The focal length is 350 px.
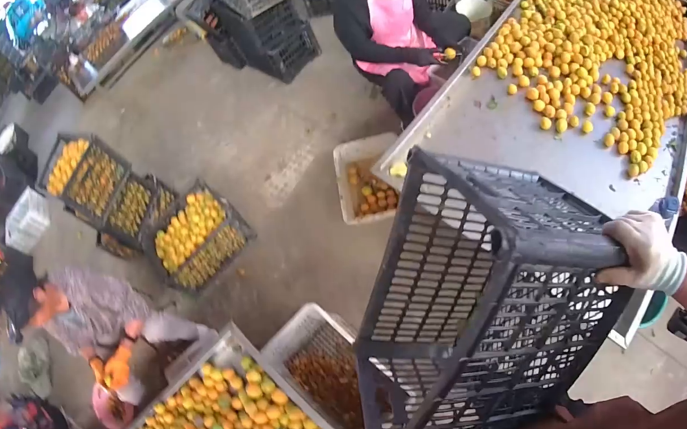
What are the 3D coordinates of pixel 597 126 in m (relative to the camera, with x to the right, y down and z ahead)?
(0.933, -0.286, 0.985)

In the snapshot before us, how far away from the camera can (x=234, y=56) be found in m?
2.047

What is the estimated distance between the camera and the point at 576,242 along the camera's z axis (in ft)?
0.984

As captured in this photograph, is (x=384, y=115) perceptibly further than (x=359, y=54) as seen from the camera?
Yes

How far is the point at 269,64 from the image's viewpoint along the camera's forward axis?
73.71 inches

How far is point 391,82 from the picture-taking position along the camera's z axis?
1233 mm

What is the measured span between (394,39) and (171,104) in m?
1.686

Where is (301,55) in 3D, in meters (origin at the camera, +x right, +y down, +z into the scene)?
(-0.247, -0.941, 1.901)

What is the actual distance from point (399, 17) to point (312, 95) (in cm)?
82.4

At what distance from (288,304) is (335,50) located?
1.524 meters

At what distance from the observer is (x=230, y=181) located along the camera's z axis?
1.827 m

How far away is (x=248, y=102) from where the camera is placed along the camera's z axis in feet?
6.456

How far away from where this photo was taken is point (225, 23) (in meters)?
1.891

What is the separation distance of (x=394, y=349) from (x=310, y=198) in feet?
3.214

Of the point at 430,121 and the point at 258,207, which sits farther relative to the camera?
the point at 258,207

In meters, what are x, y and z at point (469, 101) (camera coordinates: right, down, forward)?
(0.481, -0.417, 1.201)

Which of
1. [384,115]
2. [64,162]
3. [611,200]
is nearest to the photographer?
[611,200]

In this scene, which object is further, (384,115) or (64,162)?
(384,115)

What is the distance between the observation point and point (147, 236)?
1.541 metres

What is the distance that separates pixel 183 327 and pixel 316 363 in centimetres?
54.4

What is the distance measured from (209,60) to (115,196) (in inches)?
51.81

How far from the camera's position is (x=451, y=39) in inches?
48.11

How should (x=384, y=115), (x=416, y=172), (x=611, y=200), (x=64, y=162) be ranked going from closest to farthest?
(x=416, y=172) → (x=611, y=200) → (x=64, y=162) → (x=384, y=115)
